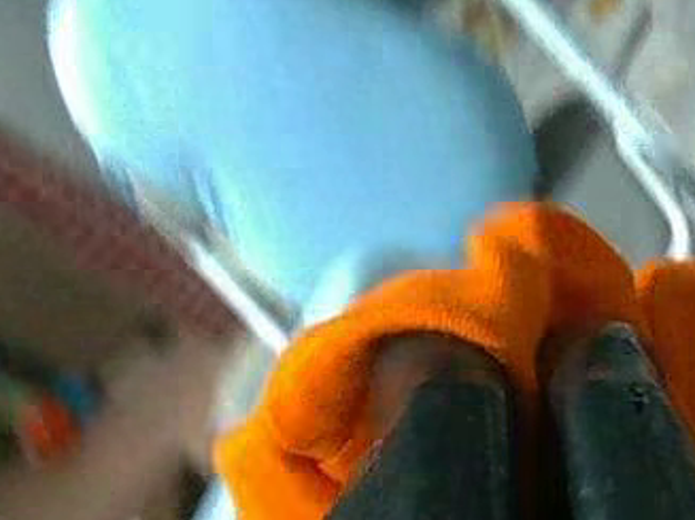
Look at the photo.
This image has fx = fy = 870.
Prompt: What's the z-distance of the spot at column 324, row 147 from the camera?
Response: 773 millimeters

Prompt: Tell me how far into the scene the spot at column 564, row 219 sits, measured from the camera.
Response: 111 millimeters

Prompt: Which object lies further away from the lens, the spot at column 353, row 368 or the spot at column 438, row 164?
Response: the spot at column 438, row 164

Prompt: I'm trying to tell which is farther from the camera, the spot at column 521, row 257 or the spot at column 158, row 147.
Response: the spot at column 158, row 147

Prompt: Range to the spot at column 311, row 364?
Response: 98 millimeters

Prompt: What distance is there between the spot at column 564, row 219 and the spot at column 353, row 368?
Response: 37 millimeters

